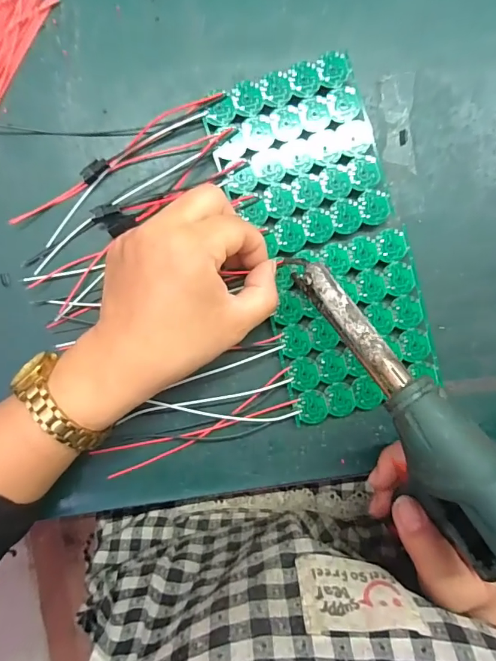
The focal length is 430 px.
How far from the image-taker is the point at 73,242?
0.902 feet

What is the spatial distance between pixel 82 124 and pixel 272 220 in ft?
0.444

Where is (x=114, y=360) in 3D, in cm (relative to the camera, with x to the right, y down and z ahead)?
(-6.7, 1.5, 21.5)

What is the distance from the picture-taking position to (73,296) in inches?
10.75

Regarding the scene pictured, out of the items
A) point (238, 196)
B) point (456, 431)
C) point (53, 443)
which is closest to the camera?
point (456, 431)

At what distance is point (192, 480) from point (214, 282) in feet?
0.483

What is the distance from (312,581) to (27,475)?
0.517ft

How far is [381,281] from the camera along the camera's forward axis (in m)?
0.271

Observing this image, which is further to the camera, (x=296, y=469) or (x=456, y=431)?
(x=296, y=469)

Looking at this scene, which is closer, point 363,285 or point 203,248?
point 203,248

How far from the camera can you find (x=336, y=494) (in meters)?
0.337

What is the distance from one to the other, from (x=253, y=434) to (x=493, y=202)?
21.8 cm

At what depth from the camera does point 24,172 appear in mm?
272

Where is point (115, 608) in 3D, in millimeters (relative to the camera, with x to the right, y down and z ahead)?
(-72, 151, 233)

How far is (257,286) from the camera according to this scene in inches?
9.45

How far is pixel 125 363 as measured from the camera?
0.701 feet

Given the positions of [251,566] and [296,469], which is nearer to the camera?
[251,566]

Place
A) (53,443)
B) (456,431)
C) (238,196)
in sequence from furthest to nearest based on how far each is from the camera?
(238,196)
(53,443)
(456,431)

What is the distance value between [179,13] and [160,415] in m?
0.256

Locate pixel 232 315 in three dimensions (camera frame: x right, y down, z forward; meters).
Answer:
(-0.008, -0.008, 0.227)

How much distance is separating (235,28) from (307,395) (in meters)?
0.237

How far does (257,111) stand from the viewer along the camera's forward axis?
10.41 inches

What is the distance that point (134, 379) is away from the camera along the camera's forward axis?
21.6 cm
